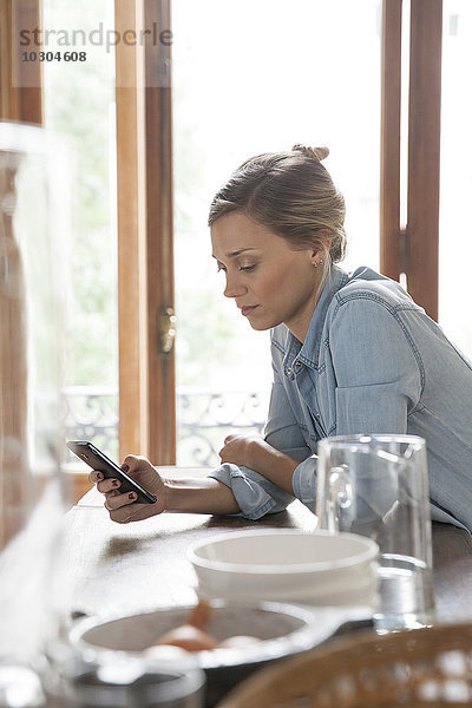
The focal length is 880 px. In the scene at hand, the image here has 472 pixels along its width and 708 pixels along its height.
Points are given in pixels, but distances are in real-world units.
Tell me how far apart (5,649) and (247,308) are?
1.26m

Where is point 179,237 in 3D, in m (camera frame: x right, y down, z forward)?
(-0.18, -0.38, 2.89)

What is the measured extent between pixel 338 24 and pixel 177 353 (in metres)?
1.19

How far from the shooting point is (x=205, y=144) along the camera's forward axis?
9.46 feet

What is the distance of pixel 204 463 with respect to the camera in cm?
289

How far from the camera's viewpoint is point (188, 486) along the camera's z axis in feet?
4.71

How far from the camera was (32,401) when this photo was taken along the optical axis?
52 centimetres

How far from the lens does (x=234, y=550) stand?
2.45ft

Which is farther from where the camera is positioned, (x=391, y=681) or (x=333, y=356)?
(x=333, y=356)

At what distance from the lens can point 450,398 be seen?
4.69 feet

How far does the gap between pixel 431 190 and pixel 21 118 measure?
53.3 inches

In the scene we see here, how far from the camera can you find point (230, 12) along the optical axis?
285cm

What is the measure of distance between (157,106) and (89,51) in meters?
0.29

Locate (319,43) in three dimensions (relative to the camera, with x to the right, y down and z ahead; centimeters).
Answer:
(27, -101, 284)

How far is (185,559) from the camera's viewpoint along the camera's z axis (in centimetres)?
108

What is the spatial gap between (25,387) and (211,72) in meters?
2.52

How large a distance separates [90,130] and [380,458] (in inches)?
92.5

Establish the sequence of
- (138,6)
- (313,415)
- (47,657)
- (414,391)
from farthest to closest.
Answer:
1. (138,6)
2. (313,415)
3. (414,391)
4. (47,657)

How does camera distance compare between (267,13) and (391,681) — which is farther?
(267,13)

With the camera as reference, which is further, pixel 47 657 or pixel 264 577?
pixel 264 577

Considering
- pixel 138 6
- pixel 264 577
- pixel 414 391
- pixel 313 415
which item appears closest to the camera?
pixel 264 577

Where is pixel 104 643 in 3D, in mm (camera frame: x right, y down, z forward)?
(-89, 196, 594)

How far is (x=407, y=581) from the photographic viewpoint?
728 millimetres
